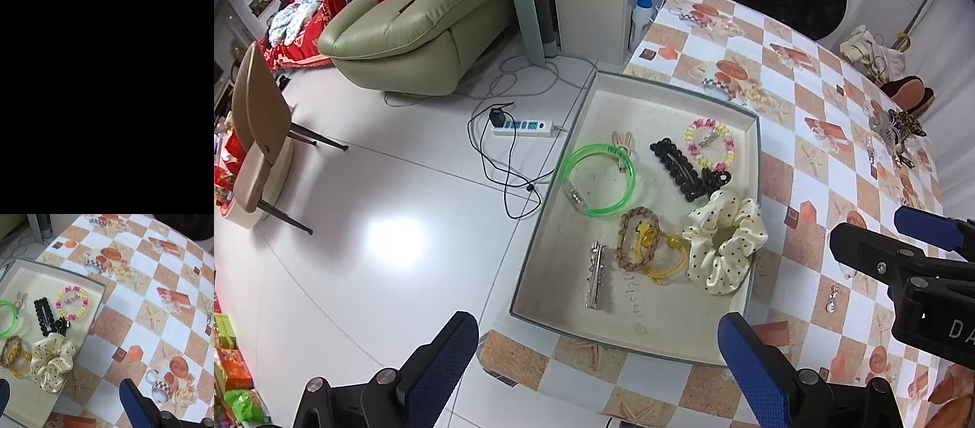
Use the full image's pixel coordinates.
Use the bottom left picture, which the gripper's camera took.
The point at <45, 249> is how far from the checkered orange-and-white cloth seen at <163, 326>?
(A) 122.0 cm (B) 63.2 cm (C) 32.8 cm (D) 235.4 cm
(C) 32.8 cm
The dotted cream scrunchie seen at <54, 363> is how far from the black hair clip seen at <44, 315>?
(A) 22.3 cm (B) 10.6 cm (C) 5.0 cm
(B) 10.6 cm
The point at <61, 353> is how far from the point at <22, 215>?
(A) 117.3 cm (B) 79.8 cm (C) 172.6 cm (D) 253.9 cm
(A) 117.3 cm
